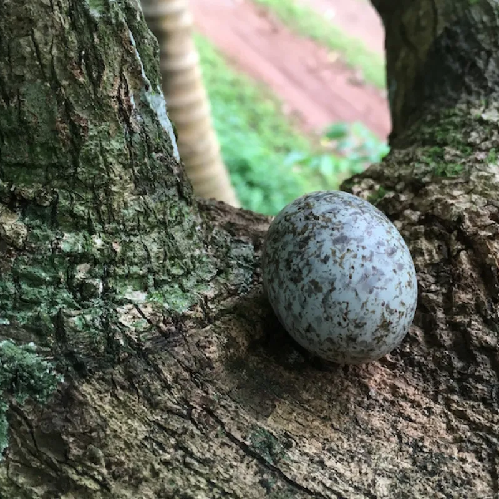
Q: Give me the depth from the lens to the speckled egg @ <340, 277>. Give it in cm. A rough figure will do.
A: 12 cm.
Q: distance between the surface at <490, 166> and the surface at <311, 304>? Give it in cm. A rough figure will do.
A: 5 cm.
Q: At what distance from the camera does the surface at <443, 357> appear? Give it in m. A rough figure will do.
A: 0.13 m.
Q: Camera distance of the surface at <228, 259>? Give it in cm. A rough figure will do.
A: 14 cm.
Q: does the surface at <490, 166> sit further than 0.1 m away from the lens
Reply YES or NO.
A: YES.
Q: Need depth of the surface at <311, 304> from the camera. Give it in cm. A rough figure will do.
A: 12 cm.
